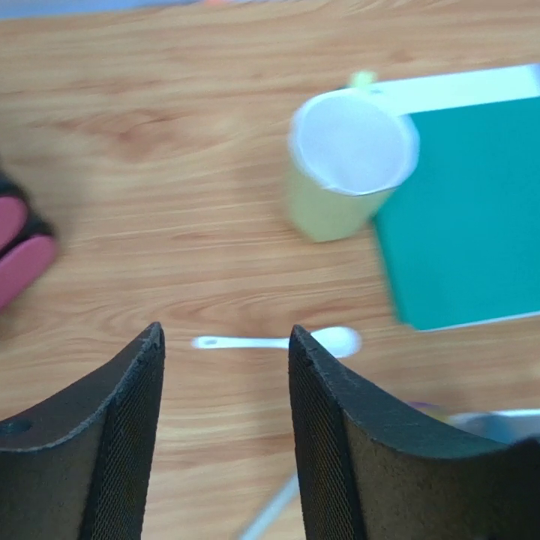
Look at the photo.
Question: Say how far the tool tip is from the white spoon seen at column 337, row 338.
Answer: It measures 257 mm.

